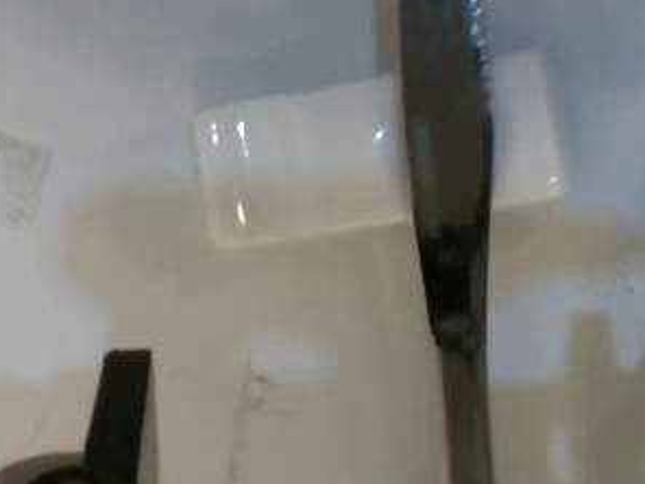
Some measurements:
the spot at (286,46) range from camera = 287 millimeters
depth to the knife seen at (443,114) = 262 millimeters
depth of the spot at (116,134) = 294 millimeters
